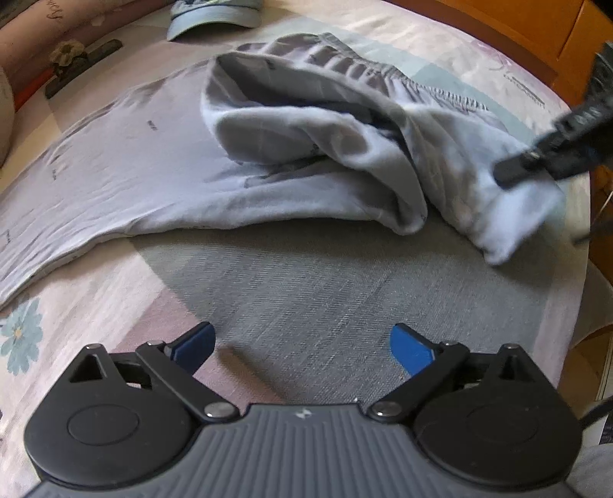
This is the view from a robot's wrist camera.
The blue-grey cap at (215, 19) is at a depth of 28.9 cm.
The gathered elastic waistband at (367, 69) is at a depth of 26.4 cm.
The bed at (306, 283) is at a depth of 17.2 cm.
The surface at (269, 400) is at a depth of 14.3 cm.
The surface at (137, 195) is at a depth of 19.2 cm.
The surface at (225, 385) is at a depth of 14.5 cm.
